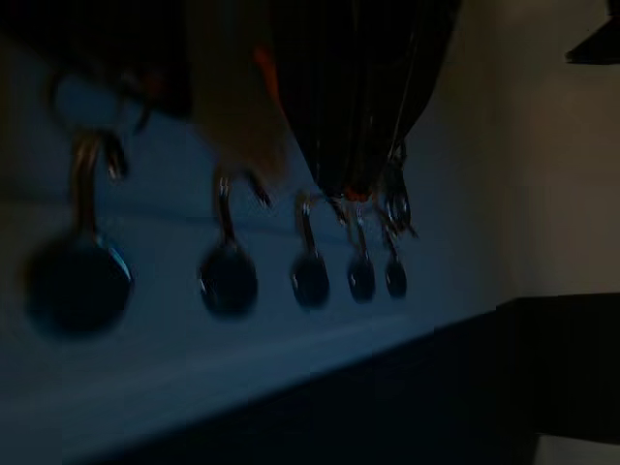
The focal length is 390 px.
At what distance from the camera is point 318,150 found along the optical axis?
87 millimetres

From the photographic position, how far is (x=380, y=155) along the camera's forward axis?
0.086 metres

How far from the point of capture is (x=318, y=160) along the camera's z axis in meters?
0.090

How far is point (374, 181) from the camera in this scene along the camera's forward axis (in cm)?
9.4

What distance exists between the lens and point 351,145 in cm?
8.4
